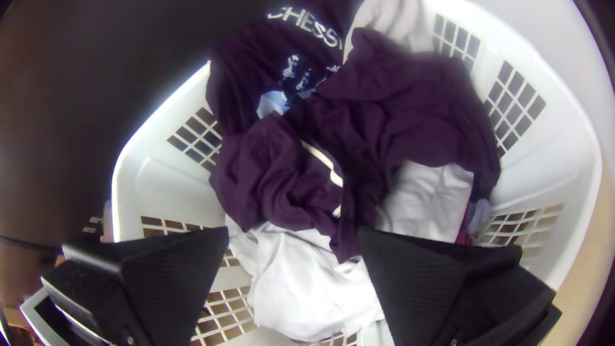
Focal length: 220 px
Tell me how far it is between the white basket at (161,186) and the purple garment at (423,115).
About 398 mm
Please report the distance between the lens and point (165,217).
About 294 mm
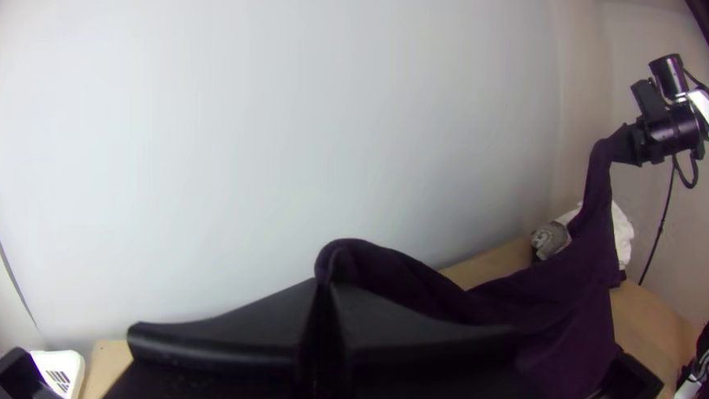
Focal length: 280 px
Tell me how far it is between point (538,114) and point (425,248).
About 634 mm
Please report the distance between the lens and point (480,236).
About 804 mm
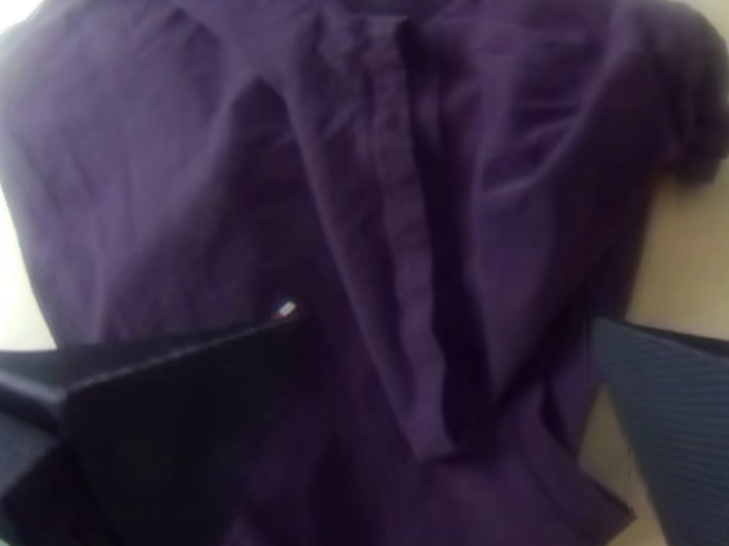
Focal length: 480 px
Tell me how far it is between point (229,436) and the rumpled t-shirt at (341,170).
About 119 mm
Please report the distance between the lens and the rumpled t-shirt at (341,170).
About 180 mm
